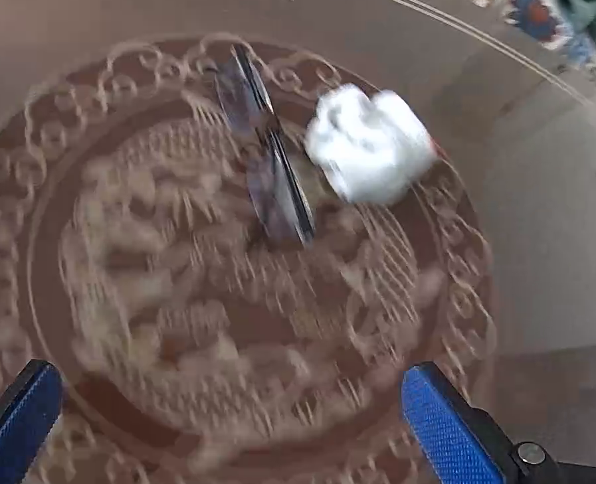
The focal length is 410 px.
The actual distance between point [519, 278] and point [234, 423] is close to 260 millimeters.
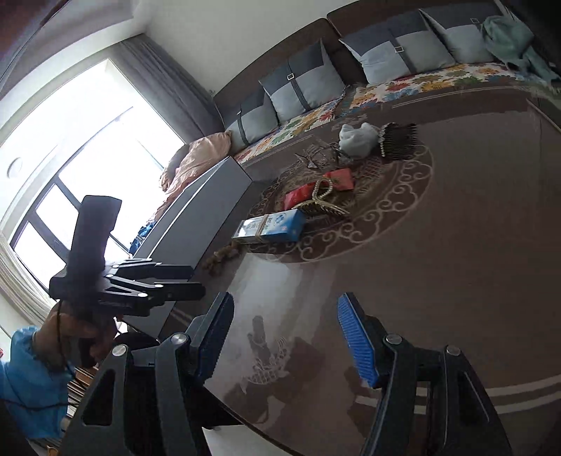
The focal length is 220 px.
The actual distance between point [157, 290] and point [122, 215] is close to 3430 millimeters.
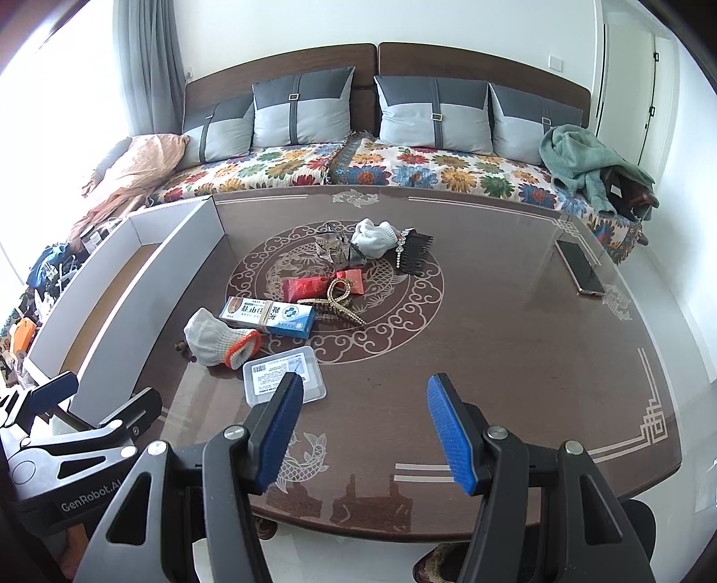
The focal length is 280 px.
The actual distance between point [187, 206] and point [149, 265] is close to 215 millimeters.
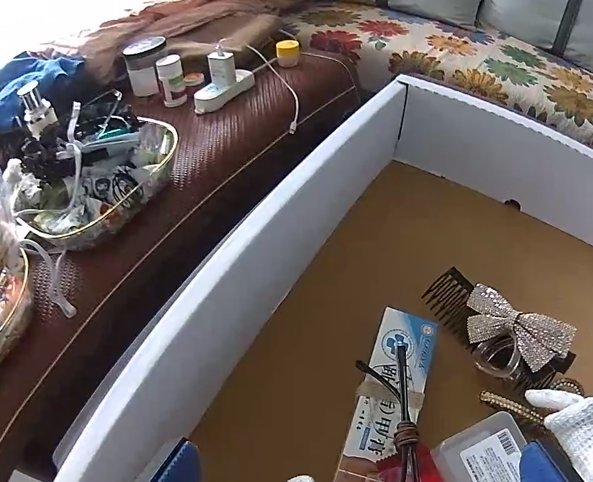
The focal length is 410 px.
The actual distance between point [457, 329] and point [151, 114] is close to 659 millimeters.
